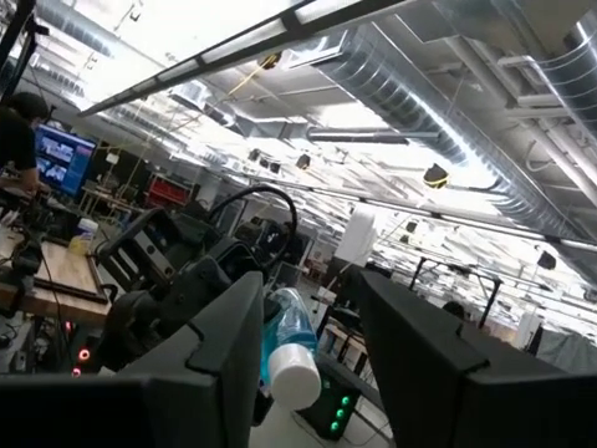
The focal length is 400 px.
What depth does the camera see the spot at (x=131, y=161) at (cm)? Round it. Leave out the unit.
528
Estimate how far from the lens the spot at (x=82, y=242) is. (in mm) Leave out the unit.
2452
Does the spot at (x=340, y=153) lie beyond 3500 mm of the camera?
yes
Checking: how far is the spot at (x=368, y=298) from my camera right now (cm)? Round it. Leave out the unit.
10
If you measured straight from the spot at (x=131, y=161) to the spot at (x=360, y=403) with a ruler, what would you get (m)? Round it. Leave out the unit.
4.06
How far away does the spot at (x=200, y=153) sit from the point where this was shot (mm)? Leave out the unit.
5691
